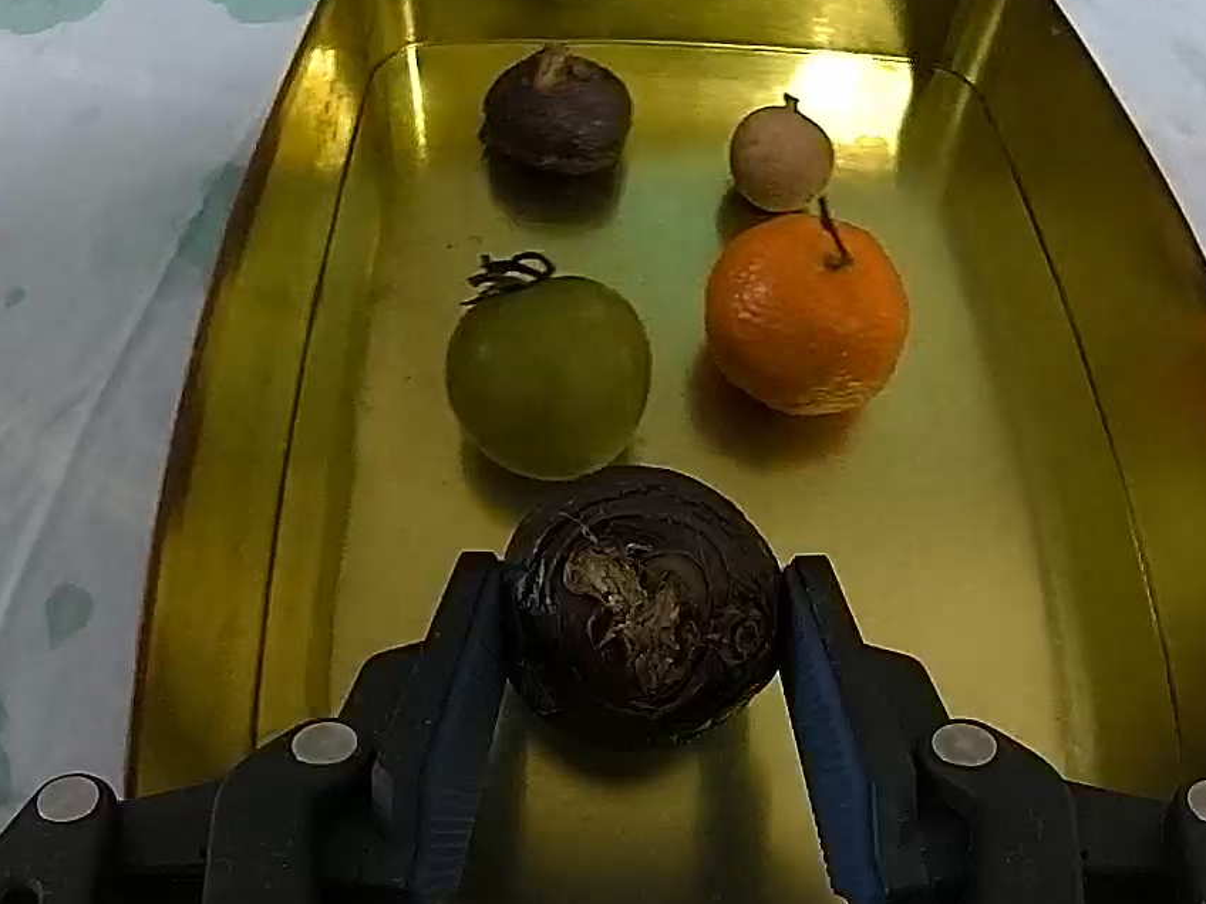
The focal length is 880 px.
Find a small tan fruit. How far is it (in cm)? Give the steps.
Pixel: (782, 157)
Edge pixels: (730, 162), (833, 150)
Apparent size = √((833 − 730)² + (162 − 150)²) = 104 px
True size ≈ 2.4 cm
Depth = focal length × true size ÷ apparent size = 880 × 2.4 ÷ 104 = 20.3 cm
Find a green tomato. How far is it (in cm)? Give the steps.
Pixel: (548, 373)
Edge pixels: (513, 473), (580, 278)
Apparent size = √((580 − 513)² + (473 − 278)²) = 206 px
True size ≈ 3.6 cm
Depth = focal length × true size ÷ apparent size = 880 × 3.6 ÷ 206 = 15.4 cm
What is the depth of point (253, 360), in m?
0.139
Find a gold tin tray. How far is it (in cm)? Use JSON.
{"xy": [1135, 185], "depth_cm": 16.3}
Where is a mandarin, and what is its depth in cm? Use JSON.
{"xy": [808, 316], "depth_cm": 15.3}
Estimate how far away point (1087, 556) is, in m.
0.162
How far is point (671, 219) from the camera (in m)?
0.203
